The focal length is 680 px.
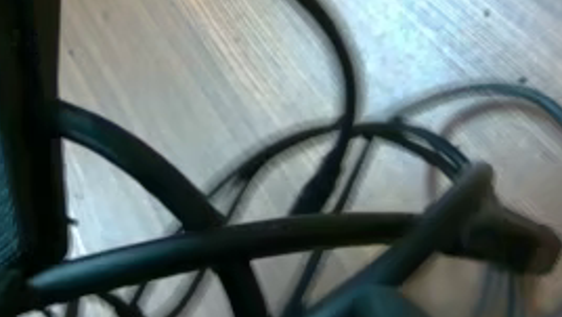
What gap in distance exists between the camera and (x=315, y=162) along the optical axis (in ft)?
1.214

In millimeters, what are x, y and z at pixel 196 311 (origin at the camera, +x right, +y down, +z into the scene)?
(-47, 81, 376)

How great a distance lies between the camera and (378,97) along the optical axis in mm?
365

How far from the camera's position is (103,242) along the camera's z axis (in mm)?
417

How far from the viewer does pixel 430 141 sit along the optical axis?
34.6 cm

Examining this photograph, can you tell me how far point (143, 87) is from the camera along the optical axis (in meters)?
0.438

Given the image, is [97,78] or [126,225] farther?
[97,78]

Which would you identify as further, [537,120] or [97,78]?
[97,78]

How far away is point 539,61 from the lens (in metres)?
0.335

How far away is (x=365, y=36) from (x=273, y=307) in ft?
0.498

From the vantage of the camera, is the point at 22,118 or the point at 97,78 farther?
the point at 97,78

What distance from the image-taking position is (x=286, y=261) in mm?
361

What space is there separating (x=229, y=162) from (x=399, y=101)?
0.332 feet

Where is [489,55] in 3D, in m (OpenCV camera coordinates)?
(0.101, -0.051, 0.346)

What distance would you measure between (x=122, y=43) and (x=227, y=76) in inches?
3.75

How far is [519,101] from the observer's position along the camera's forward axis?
1.094 feet

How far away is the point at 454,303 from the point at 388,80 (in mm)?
114

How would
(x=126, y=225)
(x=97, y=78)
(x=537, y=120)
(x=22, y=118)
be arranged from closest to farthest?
(x=22, y=118) < (x=537, y=120) < (x=126, y=225) < (x=97, y=78)

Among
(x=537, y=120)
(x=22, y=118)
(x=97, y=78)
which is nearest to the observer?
(x=22, y=118)

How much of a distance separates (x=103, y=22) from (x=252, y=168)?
176 millimetres

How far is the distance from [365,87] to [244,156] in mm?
78

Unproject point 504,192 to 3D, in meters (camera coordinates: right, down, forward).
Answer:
(0.099, 0.014, 0.326)

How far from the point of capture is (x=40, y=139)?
106 mm
